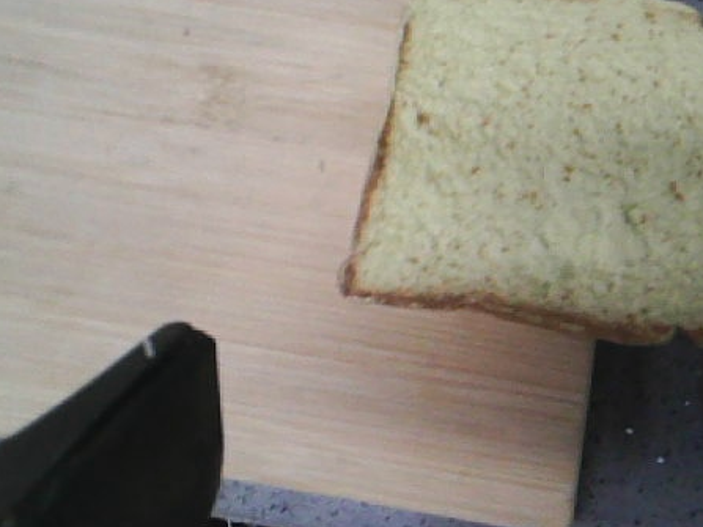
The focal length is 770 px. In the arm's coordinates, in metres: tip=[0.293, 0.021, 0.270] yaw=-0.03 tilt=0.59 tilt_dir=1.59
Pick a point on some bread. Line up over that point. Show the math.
Bread: pixel (595, 151)
Going straight down, the gripper lands at: (473, 358)
Gap right in the image ~ 0.041 m
Gap up in the image ~ 0.064 m
Image right, in the arm's axes = (cos(yaw), sin(yaw)) = (cos(-0.03), sin(-0.03)) = (1.000, -0.030)
Image up, in the arm's axes = (-sin(yaw), cos(yaw)) = (0.030, 1.000)
Move = gap right * image right + gap up * image up = 0.041 * (1.000, -0.030) + 0.064 * (0.030, 1.000) = (0.043, 0.063) m
Goal = tip + move = (0.293, 0.021) + (0.043, 0.063) = (0.336, 0.084) m
Length of the move = sqrt(0.043**2 + 0.063**2) = 0.076 m
Lined up before the move (within 0.02 m)? 0.076 >= 0.02, so no
